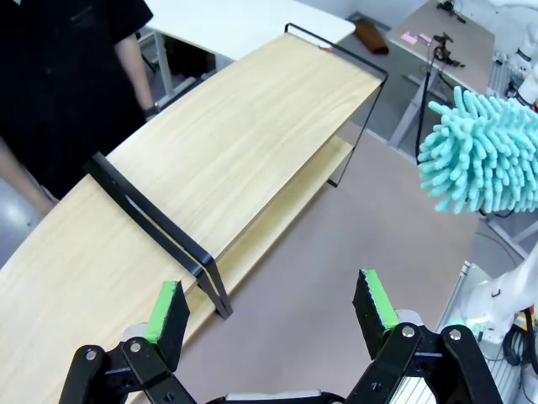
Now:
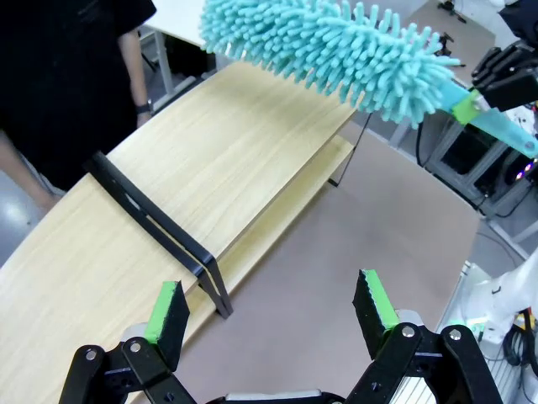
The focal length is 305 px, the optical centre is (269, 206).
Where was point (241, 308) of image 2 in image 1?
[241, 308]
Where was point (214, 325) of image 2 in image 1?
[214, 325]
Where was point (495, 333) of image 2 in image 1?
[495, 333]
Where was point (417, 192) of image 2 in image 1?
[416, 192]
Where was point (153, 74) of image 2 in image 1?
[153, 75]
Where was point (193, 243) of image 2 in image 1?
[192, 244]
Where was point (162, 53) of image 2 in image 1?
[162, 54]
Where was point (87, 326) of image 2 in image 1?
[87, 326]
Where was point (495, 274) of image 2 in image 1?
[494, 274]
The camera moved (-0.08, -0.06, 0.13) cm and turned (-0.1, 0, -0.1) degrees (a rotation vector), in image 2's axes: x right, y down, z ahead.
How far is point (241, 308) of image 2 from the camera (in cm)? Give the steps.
Same point in image 1: (241, 308)
Lens distortion: small
Without the rotation = (241, 308) rotated by (0.1, 0, 0.1) degrees = (241, 307)
Disparity in y = 307 - 308 = -1 px, too small to triangulate
Depth ≈ 60.2 cm
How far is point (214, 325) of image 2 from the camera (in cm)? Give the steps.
Same point in image 1: (214, 325)
Lens distortion: too large to triangulate
Depth ≈ 58.2 cm
